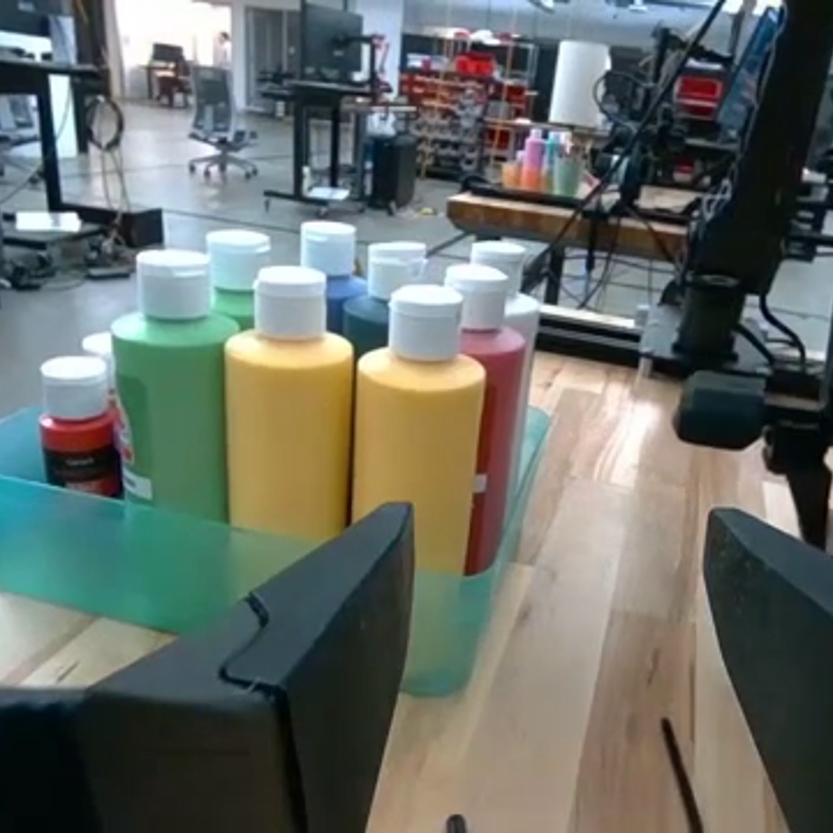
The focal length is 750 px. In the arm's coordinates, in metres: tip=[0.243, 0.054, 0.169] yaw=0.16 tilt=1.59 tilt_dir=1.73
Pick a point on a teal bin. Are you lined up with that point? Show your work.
Teal bin: at (54, 496)
Spot straight below the gripper: below the picture
Error right in the picture ≈ -0.193 m
Error up in the picture ≈ 0.199 m
Picture right, in the arm's axes = (cos(yaw), sin(yaw)) = (cos(0.16), sin(0.16)) = (0.987, 0.159)
Picture up, in the arm's axes = (-sin(yaw), cos(yaw)) = (-0.159, 0.987)
Move = error right · picture right + error up · picture up = -0.193 · (0.987, 0.159) + 0.199 · (-0.159, 0.987) = (-0.222, 0.166) m
Target = tip + move = (0.243, 0.054) + (-0.222, 0.166) = (0.021, 0.220) m
Distance to move = √((-0.222)² + 0.166²) = 0.277 m
Lined up (within 0.02 m)? 0.277 ≥ 0.02, so no
